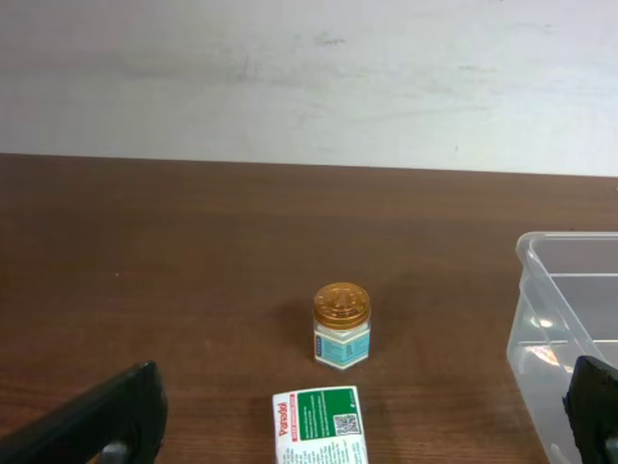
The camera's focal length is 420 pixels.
**Question:** Please find the distance between the little jar and the gripper's fingertips. (in centimetres)
**Answer:** 19.7 cm

